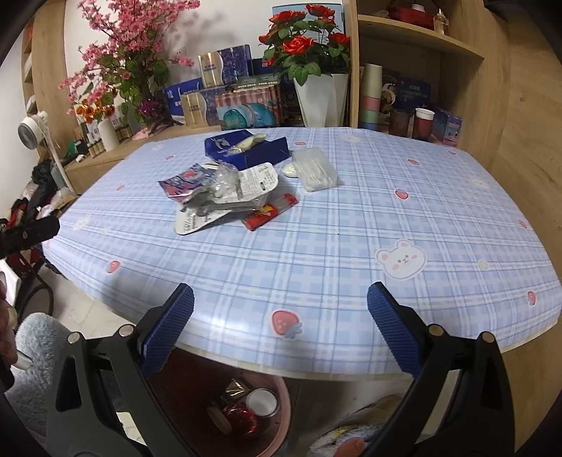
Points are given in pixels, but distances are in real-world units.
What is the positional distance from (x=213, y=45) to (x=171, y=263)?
1.047 metres

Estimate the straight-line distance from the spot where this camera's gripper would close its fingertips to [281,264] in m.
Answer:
0.108

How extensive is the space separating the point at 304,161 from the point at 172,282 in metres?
0.268

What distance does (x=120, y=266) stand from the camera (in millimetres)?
244

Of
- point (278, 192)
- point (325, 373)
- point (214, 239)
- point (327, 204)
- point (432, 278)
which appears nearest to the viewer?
point (325, 373)

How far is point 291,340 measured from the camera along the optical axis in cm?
17.4

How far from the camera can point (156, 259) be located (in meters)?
0.250

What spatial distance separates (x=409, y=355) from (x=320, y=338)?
0.405 ft

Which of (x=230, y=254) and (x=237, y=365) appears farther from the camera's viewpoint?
(x=230, y=254)

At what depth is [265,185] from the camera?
285 millimetres

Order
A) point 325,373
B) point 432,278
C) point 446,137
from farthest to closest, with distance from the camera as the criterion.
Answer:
1. point 446,137
2. point 432,278
3. point 325,373

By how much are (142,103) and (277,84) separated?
2.574 feet

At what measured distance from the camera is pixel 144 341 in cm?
6.1

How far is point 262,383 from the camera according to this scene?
454 mm

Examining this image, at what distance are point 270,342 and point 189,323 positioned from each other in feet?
0.282

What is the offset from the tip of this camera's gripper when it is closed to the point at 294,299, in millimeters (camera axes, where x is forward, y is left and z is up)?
(74, -12, -36)

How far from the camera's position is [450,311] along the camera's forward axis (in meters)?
0.164

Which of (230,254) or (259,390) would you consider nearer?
(230,254)

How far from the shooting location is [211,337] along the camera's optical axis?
182 mm

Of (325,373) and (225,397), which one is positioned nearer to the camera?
(325,373)

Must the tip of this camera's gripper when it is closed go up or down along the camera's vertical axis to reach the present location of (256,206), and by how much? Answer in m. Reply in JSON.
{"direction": "up", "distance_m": 0.060}

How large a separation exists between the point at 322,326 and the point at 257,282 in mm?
82

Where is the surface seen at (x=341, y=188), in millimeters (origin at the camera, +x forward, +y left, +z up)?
(339, -97, 59)

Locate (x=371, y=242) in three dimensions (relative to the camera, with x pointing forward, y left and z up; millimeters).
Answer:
(249, -110, -21)

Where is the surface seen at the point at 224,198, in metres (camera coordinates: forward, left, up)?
(0.303, 0.082, 0.039)

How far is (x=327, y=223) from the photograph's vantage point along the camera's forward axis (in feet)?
0.916

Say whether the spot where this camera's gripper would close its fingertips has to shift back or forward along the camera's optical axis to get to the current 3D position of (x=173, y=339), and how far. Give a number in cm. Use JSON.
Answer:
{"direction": "back", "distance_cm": 4.8}
